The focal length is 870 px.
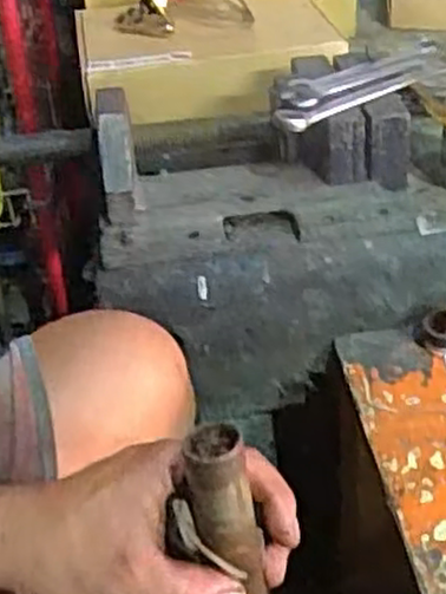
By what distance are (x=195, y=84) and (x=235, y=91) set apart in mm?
40

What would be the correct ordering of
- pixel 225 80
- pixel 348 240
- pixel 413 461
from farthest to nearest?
pixel 225 80 > pixel 348 240 > pixel 413 461

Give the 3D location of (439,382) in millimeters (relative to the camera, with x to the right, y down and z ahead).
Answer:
(168, 66, 665)

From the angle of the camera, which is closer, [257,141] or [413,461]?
[413,461]

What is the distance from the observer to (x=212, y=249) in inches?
27.37

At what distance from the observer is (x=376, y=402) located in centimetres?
65.3

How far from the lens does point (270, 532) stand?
44.9 cm

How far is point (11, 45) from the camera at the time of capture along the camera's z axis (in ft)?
3.198

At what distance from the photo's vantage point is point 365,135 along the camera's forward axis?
68.1 centimetres

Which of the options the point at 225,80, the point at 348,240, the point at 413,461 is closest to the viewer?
the point at 413,461

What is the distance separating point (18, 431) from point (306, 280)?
0.260 meters

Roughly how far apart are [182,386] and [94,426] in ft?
0.241

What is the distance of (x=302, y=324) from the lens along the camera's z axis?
715 mm

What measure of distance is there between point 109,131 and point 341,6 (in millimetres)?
484

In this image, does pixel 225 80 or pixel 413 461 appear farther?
pixel 225 80

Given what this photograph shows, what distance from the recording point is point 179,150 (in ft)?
2.459

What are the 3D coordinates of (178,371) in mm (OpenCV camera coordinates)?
(-29, 50, 601)

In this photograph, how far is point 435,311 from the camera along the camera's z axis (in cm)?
71.2

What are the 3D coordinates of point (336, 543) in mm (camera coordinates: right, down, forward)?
(117, 249, 892)

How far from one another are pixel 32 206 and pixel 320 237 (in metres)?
0.502

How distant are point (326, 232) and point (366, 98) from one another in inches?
4.49

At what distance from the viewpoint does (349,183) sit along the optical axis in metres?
0.702
